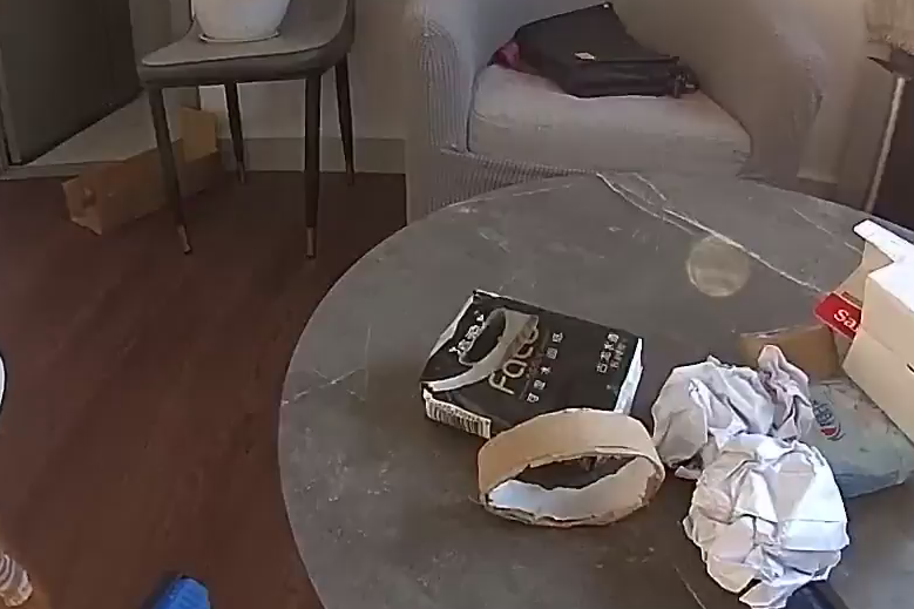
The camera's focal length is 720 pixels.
Query: The grey armchair seen at (480, 128) or the brown cardboard roll seen at (564, 434), which one's closer?
Result: brown cardboard roll
Query: Give me a length estimate for the brown cardboard roll seen at (564, 434). (Unit: millimetres)
Result: 59
